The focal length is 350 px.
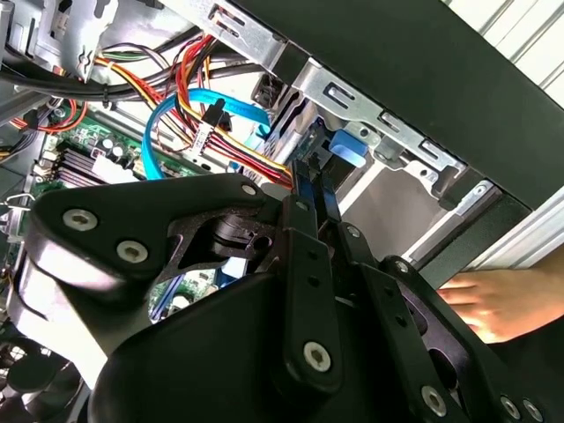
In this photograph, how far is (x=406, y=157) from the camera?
16.1 cm

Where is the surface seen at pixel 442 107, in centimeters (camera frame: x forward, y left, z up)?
(13.1, -6.1, 3.9)

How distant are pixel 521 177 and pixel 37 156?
14.44 inches

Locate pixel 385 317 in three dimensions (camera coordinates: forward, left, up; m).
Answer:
(0.084, -0.025, -0.026)

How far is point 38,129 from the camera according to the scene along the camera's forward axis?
256mm

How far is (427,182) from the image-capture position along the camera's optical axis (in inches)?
6.69

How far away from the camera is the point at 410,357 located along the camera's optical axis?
0.07 meters

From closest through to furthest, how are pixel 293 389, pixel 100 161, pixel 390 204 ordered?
pixel 293 389 < pixel 390 204 < pixel 100 161

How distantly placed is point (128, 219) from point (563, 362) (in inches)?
26.60

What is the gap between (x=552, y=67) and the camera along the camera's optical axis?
295 mm

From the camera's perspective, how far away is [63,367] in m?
0.34

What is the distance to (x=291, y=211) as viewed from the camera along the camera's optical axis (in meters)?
0.11

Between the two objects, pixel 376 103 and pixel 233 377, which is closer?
pixel 233 377

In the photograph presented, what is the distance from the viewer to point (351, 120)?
5.42 inches

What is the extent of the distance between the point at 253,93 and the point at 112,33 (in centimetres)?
11.8

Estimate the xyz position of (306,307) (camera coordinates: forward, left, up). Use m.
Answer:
(0.075, -0.005, -0.021)

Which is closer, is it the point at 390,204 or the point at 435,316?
the point at 435,316

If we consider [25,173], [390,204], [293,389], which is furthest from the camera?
[25,173]

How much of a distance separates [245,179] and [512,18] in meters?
0.29

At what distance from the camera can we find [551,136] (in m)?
0.14

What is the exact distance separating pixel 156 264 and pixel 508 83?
13.5cm

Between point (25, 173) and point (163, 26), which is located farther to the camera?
point (25, 173)
